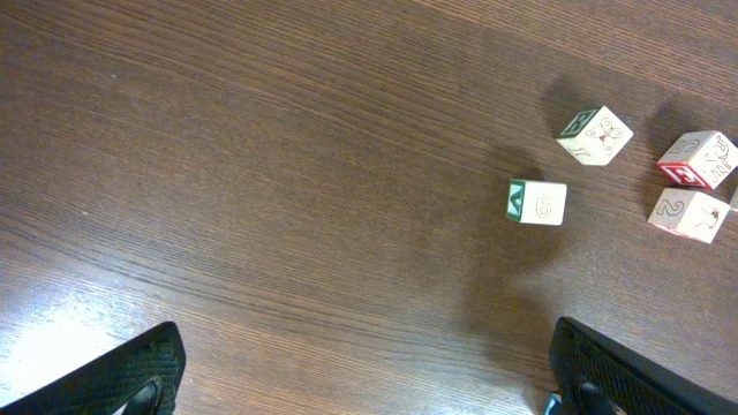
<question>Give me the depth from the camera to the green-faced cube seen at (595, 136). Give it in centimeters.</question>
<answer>About 26.1 cm.</answer>
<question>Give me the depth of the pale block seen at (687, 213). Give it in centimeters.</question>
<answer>About 27.2 cm.</answer>
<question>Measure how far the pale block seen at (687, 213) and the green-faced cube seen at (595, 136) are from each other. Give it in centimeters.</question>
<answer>Approximately 9.3 cm.</answer>
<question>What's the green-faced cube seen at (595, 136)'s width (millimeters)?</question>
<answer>Around 40 mm, I'd say.</answer>
